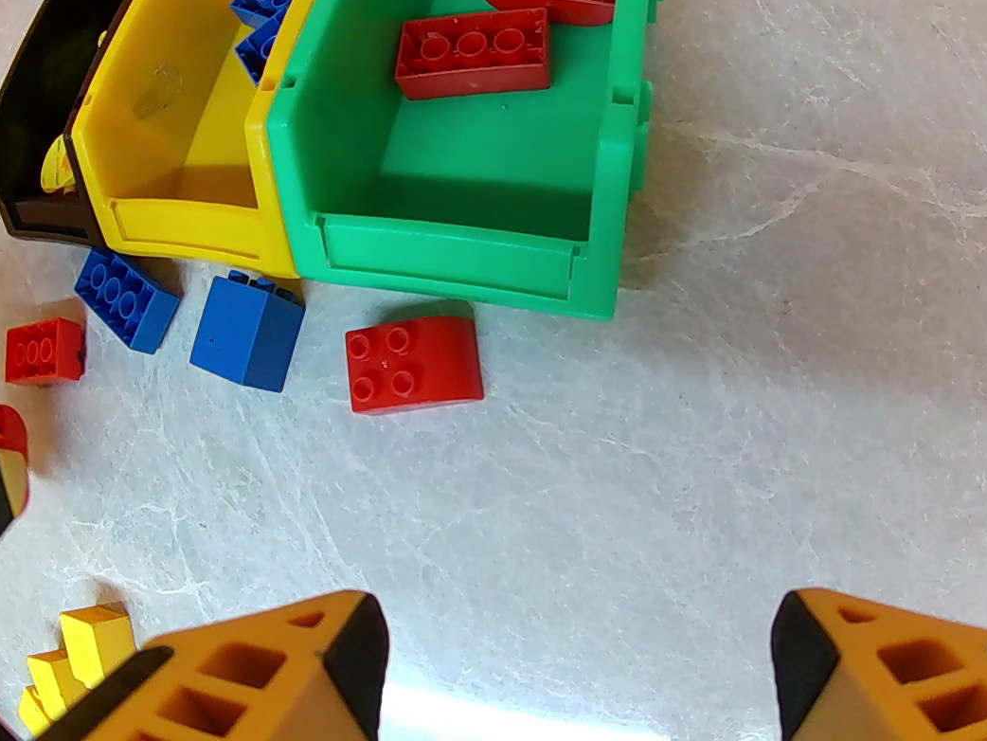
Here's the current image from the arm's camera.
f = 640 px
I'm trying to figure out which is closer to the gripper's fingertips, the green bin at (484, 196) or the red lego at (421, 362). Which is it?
red lego
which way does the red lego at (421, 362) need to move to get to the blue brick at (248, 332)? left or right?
left
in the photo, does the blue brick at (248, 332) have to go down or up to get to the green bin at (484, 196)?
up
